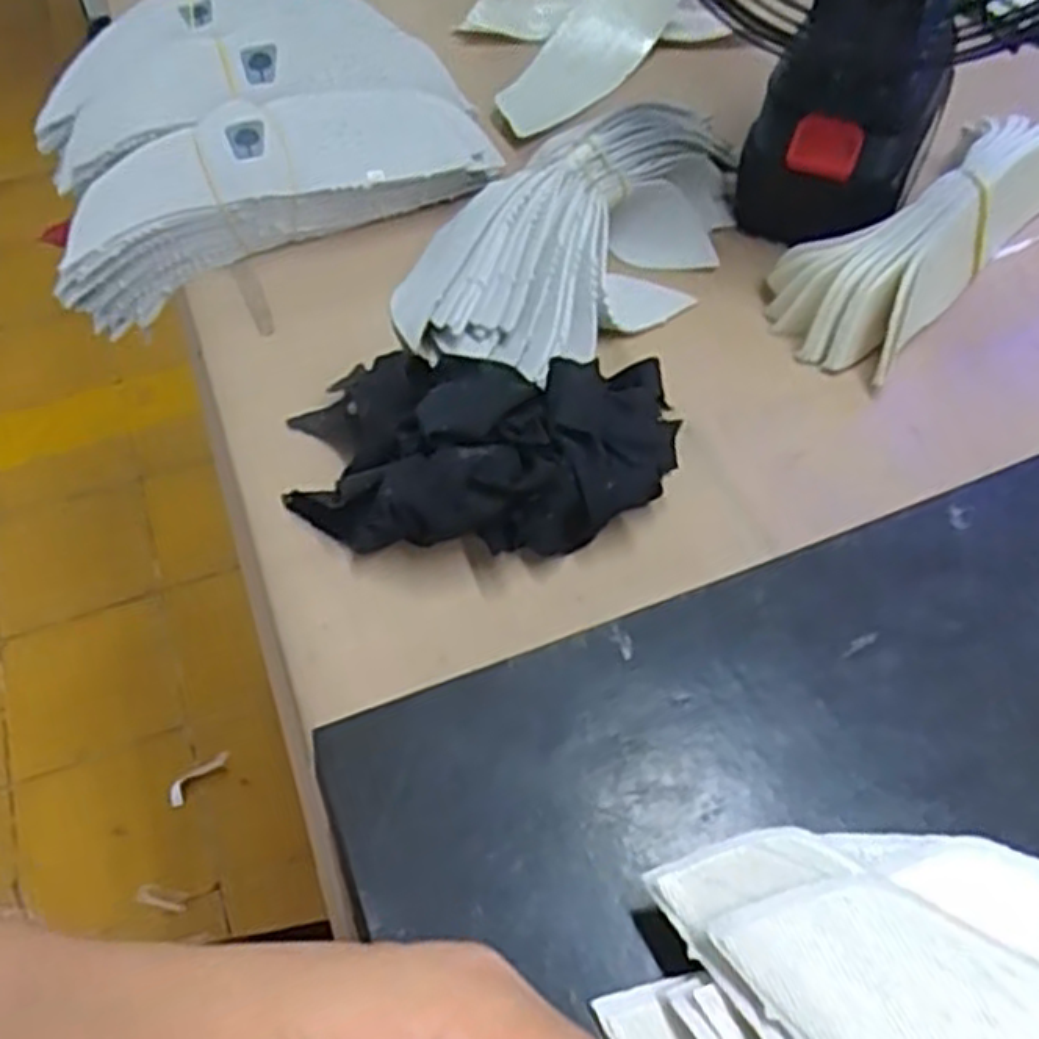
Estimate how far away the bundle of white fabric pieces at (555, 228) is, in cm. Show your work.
Endpoints: (650, 102), (466, 358)
True size ≈ 14.3 cm
Apparent size = sqrt((650 - 466)^2 + (358 - 102)^2) = 315 px
Focal length ≈ 1000 px
Distance = focal length * true size / apparent size = 1000 * 14.3 / 315 = 45.4 cm
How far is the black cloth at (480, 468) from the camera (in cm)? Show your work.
Endpoints: (288, 424), (678, 435)
True size ≈ 14.9 cm
Apparent size = sqrt((678 - 288)^2 + (435 - 424)^2) = 390 px
Distance = focal length * true size / apparent size = 1000 * 14.9 / 390 = 38.2 cm
